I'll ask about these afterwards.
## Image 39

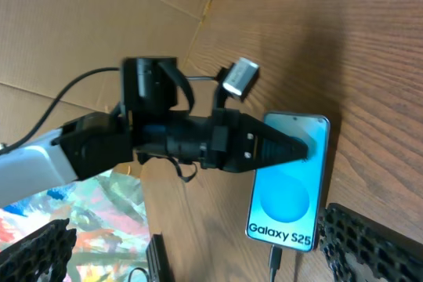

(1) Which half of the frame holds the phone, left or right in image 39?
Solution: Right
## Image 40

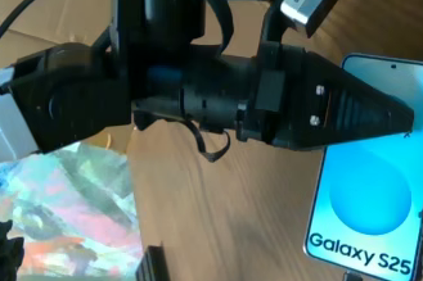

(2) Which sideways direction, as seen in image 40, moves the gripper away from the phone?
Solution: Left
